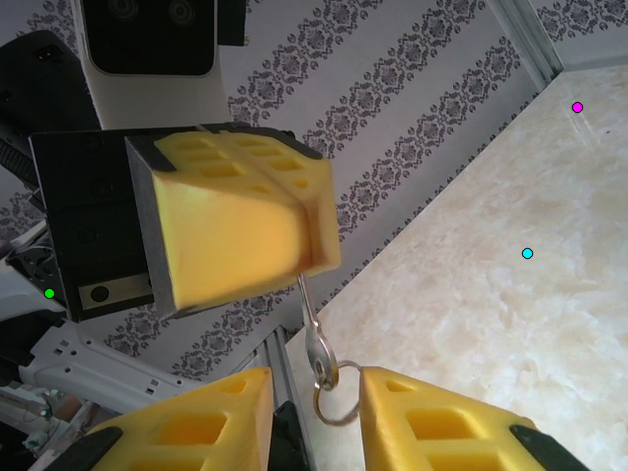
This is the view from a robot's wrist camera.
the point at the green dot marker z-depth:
27.4 centimetres
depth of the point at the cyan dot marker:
46.9 centimetres
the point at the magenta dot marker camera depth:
59.3 centimetres
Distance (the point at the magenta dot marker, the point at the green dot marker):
71.5 centimetres
